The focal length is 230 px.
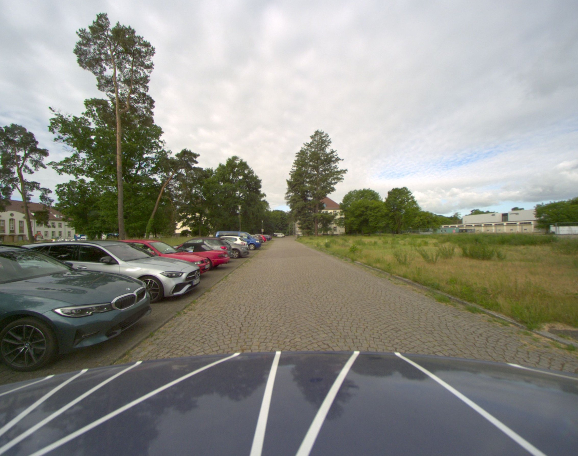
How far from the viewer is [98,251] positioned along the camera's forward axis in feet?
18.1

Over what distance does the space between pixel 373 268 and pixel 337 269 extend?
158 centimetres

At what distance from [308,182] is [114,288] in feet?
207

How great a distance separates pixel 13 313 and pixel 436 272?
1071 centimetres

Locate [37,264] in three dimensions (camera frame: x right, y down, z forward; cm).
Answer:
(-440, 65, 384)

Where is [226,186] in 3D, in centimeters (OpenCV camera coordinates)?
(-1898, -1241, 7007)

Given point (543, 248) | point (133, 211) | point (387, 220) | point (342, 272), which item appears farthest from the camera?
point (387, 220)

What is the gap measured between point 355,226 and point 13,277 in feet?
224

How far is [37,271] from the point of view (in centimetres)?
386

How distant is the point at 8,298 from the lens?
275 centimetres

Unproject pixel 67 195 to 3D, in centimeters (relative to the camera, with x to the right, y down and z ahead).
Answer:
(-5894, -863, 5948)

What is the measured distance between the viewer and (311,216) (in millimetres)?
64706

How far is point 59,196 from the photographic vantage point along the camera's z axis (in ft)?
179

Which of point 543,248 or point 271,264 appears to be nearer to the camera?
point 271,264

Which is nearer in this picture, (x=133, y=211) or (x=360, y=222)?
(x=133, y=211)

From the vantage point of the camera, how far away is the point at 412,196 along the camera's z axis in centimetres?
5372

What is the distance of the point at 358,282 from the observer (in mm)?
7568

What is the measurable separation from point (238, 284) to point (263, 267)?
346 centimetres

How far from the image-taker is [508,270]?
8.46 meters

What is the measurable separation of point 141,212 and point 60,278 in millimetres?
49057

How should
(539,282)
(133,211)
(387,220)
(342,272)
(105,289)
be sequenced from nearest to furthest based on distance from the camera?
(105,289) → (539,282) → (342,272) → (133,211) → (387,220)

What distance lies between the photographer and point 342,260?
14103 mm

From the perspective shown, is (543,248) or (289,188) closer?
(543,248)
